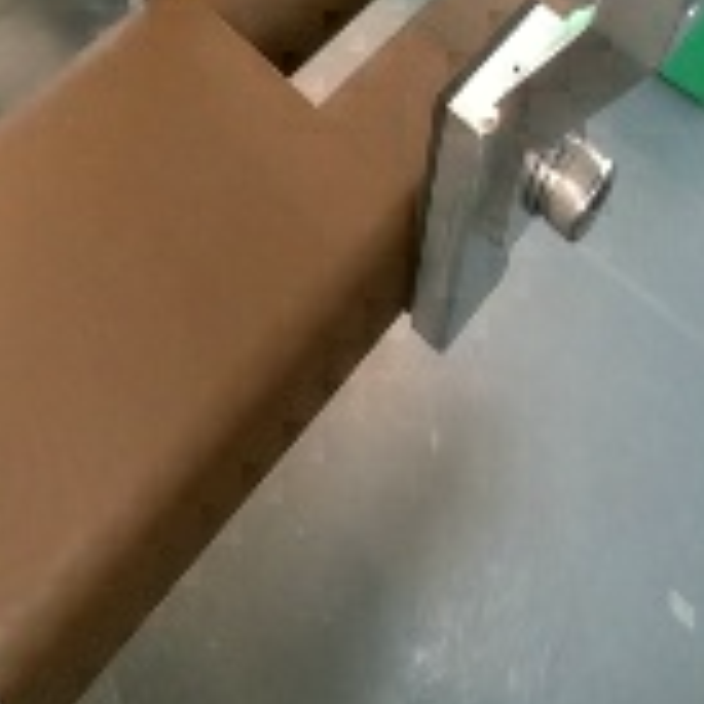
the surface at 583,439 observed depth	9.3 inches
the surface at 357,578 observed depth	8.3 inches
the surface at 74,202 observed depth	4.7 inches
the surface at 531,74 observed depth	4.3 inches
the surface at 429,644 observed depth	8.1 inches
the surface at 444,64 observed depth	5.4 inches
